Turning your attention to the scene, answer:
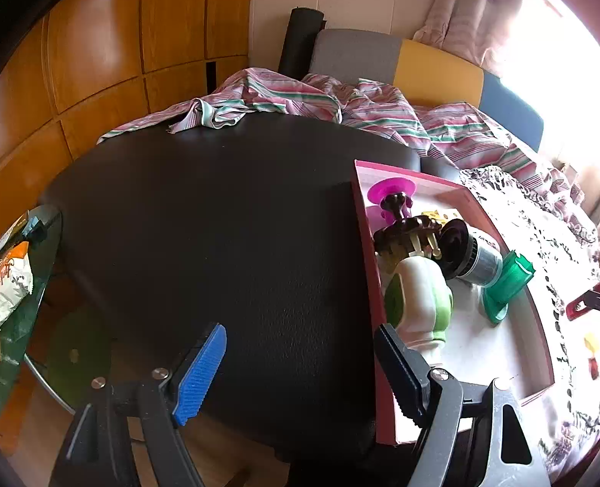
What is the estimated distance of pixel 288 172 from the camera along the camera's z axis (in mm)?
320

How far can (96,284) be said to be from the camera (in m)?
0.17

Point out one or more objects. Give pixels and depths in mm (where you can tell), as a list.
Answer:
- black table [225,224]: 240 mm
- snack bag [10,278]
- striped pink sheet [339,106]

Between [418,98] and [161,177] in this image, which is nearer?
[161,177]

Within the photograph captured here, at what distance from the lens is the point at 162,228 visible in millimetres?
233

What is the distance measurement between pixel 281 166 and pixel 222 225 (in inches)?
5.59

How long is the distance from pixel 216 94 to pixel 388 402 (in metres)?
0.75

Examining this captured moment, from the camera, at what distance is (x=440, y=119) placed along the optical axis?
1.928 feet

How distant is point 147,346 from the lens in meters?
0.14

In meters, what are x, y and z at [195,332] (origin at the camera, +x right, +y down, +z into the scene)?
(-0.080, 0.067, 0.158)

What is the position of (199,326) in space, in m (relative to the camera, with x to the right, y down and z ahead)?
(-0.077, 0.063, 0.161)

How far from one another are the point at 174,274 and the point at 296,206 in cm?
15.1

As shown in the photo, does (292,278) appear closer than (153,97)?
Yes

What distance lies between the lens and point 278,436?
0.365 feet

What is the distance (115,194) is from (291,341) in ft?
1.15

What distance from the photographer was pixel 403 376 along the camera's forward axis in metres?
0.07

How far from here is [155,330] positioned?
0.15 metres
